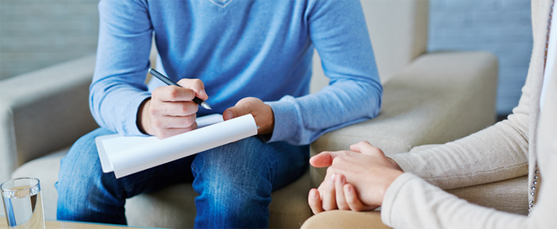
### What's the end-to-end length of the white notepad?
24.9 cm.

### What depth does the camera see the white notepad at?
89.8 cm.

